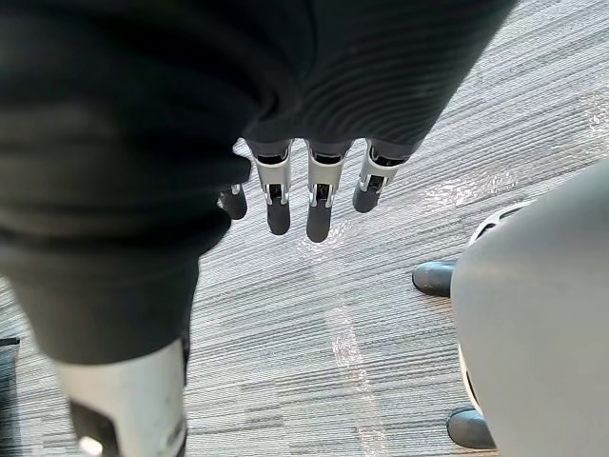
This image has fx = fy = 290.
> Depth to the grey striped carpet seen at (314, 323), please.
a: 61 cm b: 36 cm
a
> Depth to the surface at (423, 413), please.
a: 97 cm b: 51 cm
b
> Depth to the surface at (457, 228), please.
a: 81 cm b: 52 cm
b
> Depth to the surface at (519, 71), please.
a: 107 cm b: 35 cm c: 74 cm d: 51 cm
d
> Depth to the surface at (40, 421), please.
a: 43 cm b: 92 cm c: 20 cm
b
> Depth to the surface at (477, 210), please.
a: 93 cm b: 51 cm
b
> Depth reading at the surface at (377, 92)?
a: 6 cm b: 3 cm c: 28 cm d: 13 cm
a
